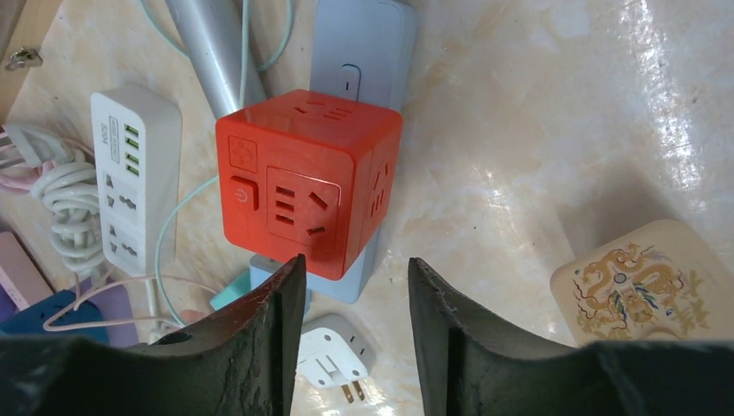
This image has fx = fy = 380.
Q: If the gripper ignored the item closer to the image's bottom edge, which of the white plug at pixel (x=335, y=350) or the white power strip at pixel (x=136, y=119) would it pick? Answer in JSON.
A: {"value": "the white power strip"}
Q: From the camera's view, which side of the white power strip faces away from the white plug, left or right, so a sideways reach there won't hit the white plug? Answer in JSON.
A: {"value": "left"}
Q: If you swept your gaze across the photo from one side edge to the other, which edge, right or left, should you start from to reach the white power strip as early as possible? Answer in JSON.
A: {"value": "left"}
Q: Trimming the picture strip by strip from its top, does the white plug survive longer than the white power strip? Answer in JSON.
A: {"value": "yes"}
